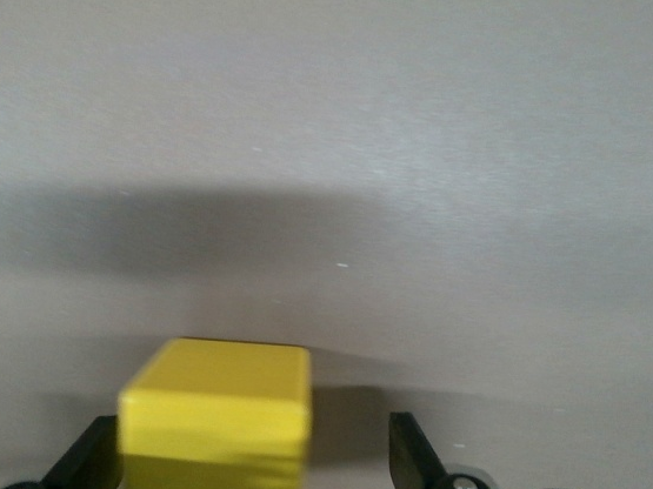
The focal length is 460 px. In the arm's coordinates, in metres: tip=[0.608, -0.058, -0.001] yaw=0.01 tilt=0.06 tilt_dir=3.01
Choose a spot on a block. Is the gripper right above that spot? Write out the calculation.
Block: pixel (217, 413)
Going straight down, the gripper lands at: (256, 428)
Error right in the image ≈ -0.006 m
Error up in the image ≈ 0.025 m
Image right, in the arm's axes = (cos(yaw), sin(yaw)) = (cos(0.01), sin(0.01)) = (1.000, 0.010)
Image up, in the arm's axes = (-sin(yaw), cos(yaw)) = (-0.010, 1.000)
Move = error right * image right + error up * image up = -0.006 * (1.000, 0.010) + 0.025 * (-0.010, 1.000) = (-0.006, 0.025) m
Target = tip + move = (0.608, -0.058) + (-0.006, 0.025) = (0.602, -0.033) m
Length of the move = sqrt((-0.006)^2 + 0.025^2) = 0.026 m
Lined up (within 0.02 m)? 0.026 >= 0.02, so no
